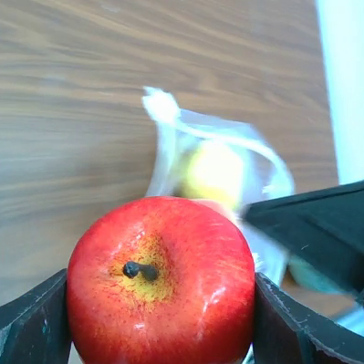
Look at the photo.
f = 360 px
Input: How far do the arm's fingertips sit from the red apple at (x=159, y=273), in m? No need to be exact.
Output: About 0.03 meters
